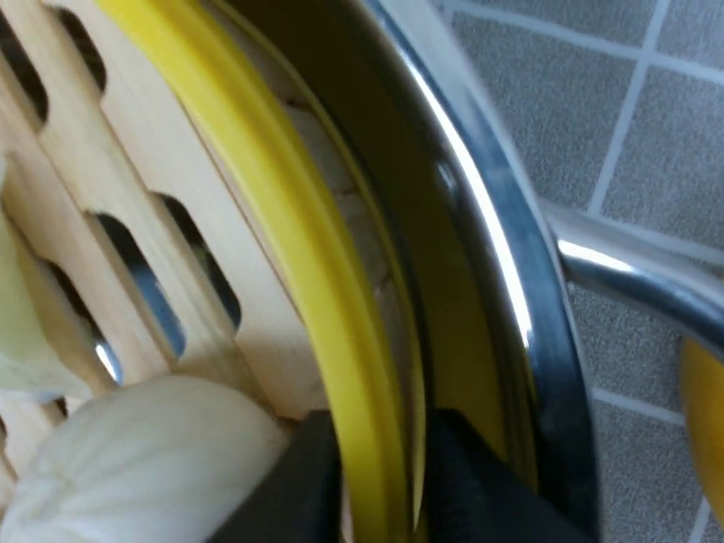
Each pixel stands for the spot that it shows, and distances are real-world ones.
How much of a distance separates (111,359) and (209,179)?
0.04 m

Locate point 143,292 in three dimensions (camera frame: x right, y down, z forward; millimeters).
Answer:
(-40, 4, 125)

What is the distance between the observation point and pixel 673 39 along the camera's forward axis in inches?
6.27

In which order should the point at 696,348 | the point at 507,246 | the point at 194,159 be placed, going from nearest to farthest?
the point at 507,246
the point at 194,159
the point at 696,348

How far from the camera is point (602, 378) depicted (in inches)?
6.50

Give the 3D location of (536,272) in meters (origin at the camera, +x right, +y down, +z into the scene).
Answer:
(0.022, 0.000, 0.086)

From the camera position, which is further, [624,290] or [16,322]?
[16,322]

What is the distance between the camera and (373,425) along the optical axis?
0.09 metres

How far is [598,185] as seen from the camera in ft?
0.53

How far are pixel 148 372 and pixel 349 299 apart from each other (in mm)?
57

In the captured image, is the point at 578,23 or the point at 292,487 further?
the point at 578,23

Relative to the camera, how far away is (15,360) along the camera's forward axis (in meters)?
0.12

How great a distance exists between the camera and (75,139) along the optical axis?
11.9 centimetres

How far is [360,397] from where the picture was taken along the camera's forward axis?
8.5 centimetres

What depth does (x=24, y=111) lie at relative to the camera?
121 mm

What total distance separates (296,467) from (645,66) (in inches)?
4.91

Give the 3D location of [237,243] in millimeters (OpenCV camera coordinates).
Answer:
(-21, -5, 115)

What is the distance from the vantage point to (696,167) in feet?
0.53

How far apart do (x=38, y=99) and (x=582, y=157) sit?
0.383ft

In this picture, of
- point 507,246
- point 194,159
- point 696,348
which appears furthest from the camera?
point 696,348

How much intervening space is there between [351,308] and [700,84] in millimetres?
118

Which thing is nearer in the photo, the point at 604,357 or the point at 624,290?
the point at 624,290
